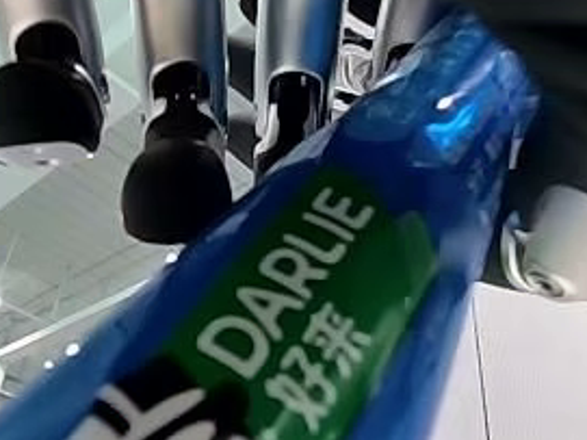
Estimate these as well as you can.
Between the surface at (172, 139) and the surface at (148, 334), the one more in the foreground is the surface at (148, 334).
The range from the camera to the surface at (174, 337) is 6.3cm.
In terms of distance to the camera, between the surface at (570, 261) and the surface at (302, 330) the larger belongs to the surface at (570, 261).
